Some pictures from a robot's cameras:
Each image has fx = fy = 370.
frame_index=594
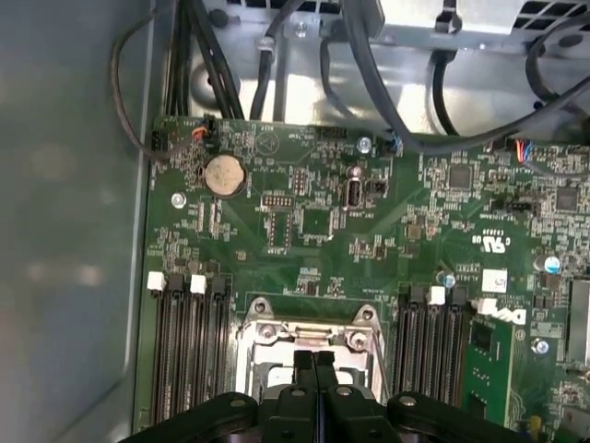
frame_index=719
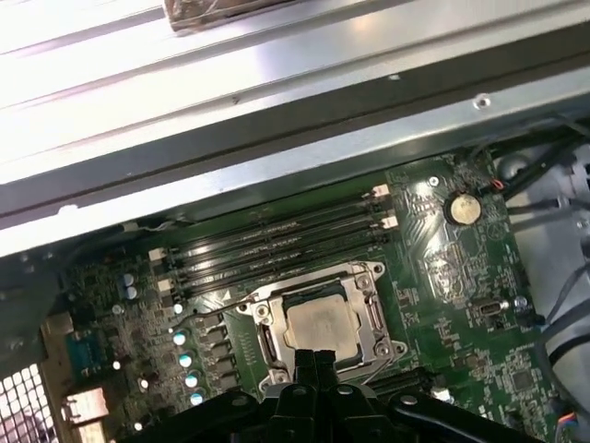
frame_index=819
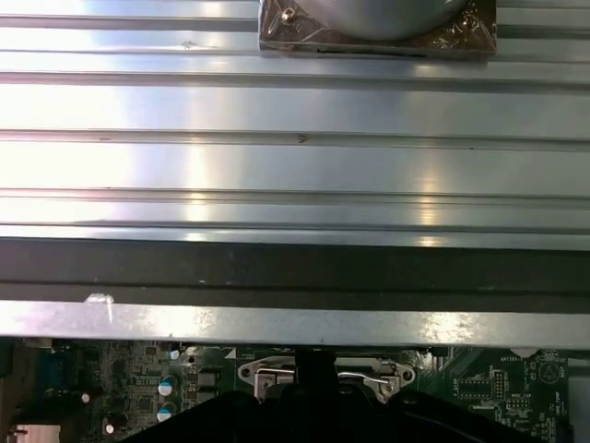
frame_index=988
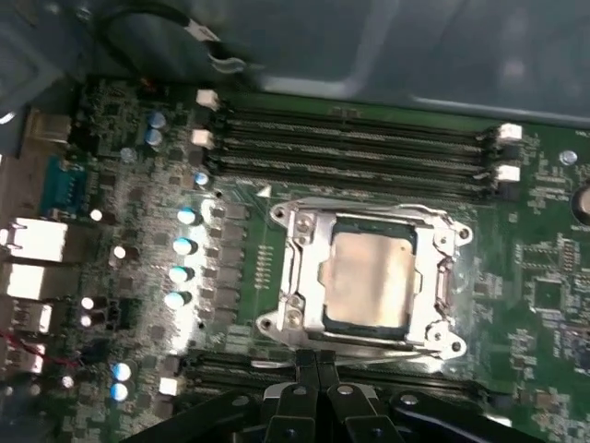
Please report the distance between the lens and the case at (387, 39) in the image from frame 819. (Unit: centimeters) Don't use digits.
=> twenty-four centimetres
